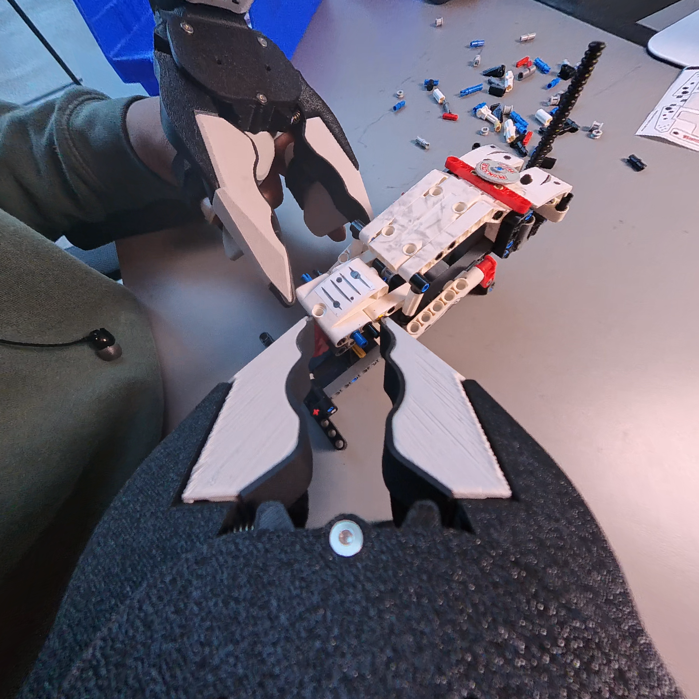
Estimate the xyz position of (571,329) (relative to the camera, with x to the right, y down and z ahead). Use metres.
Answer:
(0.151, -0.014, 0.200)

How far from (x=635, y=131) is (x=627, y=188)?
0.072 meters

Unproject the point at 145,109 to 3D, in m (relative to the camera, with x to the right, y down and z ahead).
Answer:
(-0.144, -0.170, 0.207)

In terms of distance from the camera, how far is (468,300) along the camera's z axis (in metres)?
0.219

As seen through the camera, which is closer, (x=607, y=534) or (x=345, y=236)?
(x=607, y=534)

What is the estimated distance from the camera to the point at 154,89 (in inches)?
14.55

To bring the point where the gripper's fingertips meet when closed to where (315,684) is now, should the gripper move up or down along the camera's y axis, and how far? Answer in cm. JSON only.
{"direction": "down", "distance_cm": 5.7}

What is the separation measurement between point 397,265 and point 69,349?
20.0 centimetres

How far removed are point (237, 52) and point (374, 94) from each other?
237mm

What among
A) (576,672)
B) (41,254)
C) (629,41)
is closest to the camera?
(576,672)

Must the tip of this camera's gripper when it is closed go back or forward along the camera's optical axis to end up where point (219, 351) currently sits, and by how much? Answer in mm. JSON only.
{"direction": "forward", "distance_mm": 79}

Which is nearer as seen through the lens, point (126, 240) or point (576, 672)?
point (576, 672)

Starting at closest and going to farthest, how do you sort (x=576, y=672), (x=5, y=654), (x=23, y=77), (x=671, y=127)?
(x=576, y=672), (x=5, y=654), (x=671, y=127), (x=23, y=77)

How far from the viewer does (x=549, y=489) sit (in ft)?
0.209

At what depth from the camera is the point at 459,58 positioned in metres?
0.343

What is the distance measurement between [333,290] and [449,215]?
0.226 feet

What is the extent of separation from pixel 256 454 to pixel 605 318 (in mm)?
240

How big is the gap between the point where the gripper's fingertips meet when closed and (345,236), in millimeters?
118

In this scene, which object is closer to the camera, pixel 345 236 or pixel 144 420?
pixel 144 420

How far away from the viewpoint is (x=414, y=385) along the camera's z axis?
0.092 metres

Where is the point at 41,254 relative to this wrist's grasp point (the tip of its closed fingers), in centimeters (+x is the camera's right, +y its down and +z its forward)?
(-19.8, -4.7, 3.6)

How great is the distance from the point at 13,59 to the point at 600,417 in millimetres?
4116

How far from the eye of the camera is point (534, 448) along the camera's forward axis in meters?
0.072

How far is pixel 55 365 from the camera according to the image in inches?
6.54

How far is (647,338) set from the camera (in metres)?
0.190

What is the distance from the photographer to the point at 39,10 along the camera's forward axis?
254.0 centimetres

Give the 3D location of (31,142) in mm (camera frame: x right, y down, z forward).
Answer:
(-240, -157, 222)
